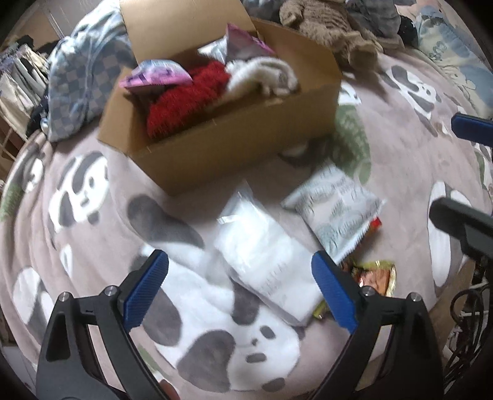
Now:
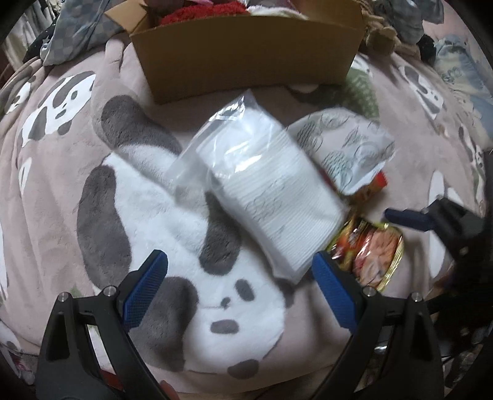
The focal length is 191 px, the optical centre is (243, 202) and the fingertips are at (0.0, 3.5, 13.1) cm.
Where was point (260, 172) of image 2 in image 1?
[262, 264]
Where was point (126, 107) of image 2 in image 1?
[147, 208]
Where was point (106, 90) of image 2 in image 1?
[123, 189]
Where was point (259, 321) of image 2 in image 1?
[281, 351]
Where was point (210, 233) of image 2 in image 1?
[236, 299]
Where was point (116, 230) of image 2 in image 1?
[165, 303]
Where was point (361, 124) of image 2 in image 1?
[345, 193]
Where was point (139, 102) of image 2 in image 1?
[156, 200]
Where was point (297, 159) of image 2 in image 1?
[289, 247]
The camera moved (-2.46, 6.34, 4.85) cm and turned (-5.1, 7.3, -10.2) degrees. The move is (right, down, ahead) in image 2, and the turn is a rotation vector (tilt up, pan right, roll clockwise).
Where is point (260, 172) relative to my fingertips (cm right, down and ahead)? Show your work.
Same point in image 1: (262, 264)
Lens distortion: small
With the camera's turn undone = (262, 264) rotated by (5.1, -7.3, 10.2) degrees = (228, 246)
Shift in y = 246 - 172 = 74 px
Pixels from centre = 246 - 202 = 44 px
Depth = (focal length * move down - pixels from centre * move ahead) / shift = (191 * 6.34 - 44 * 4.85) / 74 = (1210.94 - 213.4) / 74 = 997.54 / 74 = 13.5 cm
Right of the camera = (x - centre x) * depth / focal length = (260 - 243) * 13.5 / 191 = 1.2 cm
Down from the camera = (y - centre y) * depth / focal length = (172 - 202) * 13.5 / 191 = -2.1 cm
From the fingertips = (right, down, depth) - fingertips = (1.2, -2.1, 13.5) - (0.0, 3.5, 13.1) = (1.2, -5.6, 0.4) cm
Between the fingers? no
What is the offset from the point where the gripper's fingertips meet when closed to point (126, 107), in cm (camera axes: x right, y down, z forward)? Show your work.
Same point in image 1: (147, 208)
Lens distortion: too large to triangulate
Depth by eye ≈ 16.0 cm
Right of the camera ≈ -12.7 cm
Down from the camera ≈ -10.4 cm
From the fingertips = (right, down, depth) - fingertips = (-12.7, -10.4, 16.0) - (0.0, 3.5, 13.1) = (-12.7, -13.9, 2.9) cm
Between the fingers? no
